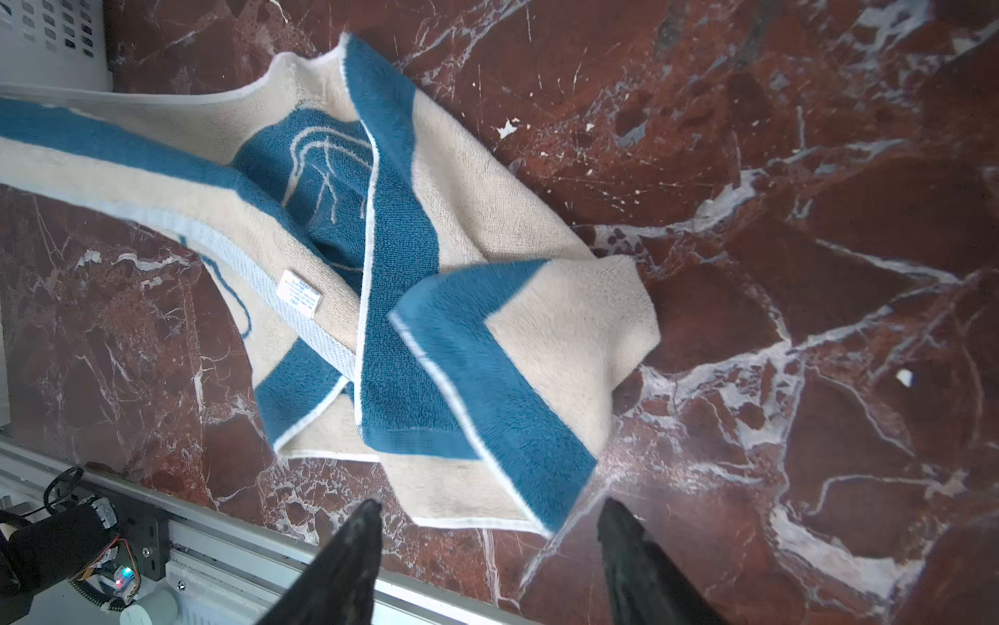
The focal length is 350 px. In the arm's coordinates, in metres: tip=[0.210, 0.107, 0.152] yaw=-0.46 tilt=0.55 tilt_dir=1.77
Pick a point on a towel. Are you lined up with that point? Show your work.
Towel: pixel (442, 333)
Spot straight below the gripper: (547, 410)
Offset right in the image ≈ -0.055 m
Offset up in the image ≈ 0.037 m
Image right, in the arm's axes = (cos(yaw), sin(yaw)) = (cos(-0.46), sin(-0.46)) = (0.896, -0.444)
Image up, in the arm's axes = (-sin(yaw), cos(yaw)) = (0.444, 0.896)
Move = offset right * image right + offset up * image up = -0.055 * (0.896, -0.444) + 0.037 * (0.444, 0.896) = (-0.033, 0.058) m
New position = tip + move = (0.210, 0.107) + (-0.033, 0.058) = (0.177, 0.165) m
Length of the move = sqrt((-0.033)^2 + 0.058^2) = 0.067 m
Lined up (within 0.02 m)? 0.067 >= 0.02, so no
